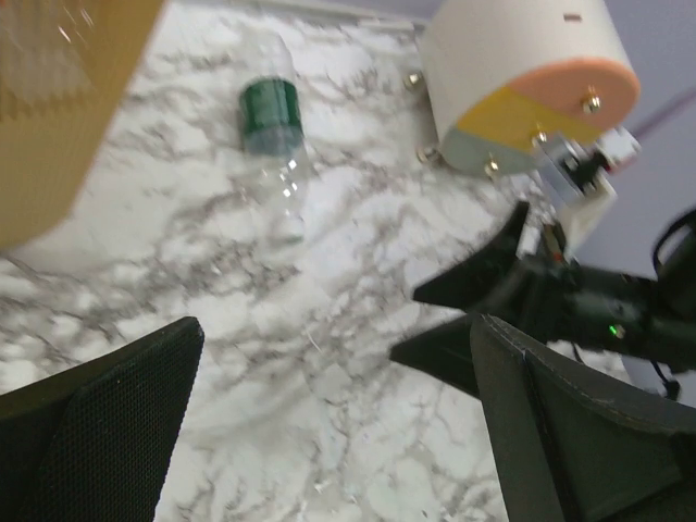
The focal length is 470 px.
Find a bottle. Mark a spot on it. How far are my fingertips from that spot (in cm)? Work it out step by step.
Where the fingertips would meet: pixel (334, 325), depth ≈ 14.9 cm
Bottle: pixel (268, 98), depth ≈ 46.9 cm
Forward = object depth - fingertip depth = 46.9 - 14.9 = 32.0 cm
Right of the fingertips ≈ -8.2 cm
Down from the fingertips ≈ -18.7 cm
Distance = sqrt(forward^2 + right^2 + down^2) = sqrt(32.0^2 + (-8.2)^2 + (-18.7)^2) = 38.0 cm
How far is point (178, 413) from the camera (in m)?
0.132
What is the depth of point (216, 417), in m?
0.404
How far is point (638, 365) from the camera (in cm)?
84.7
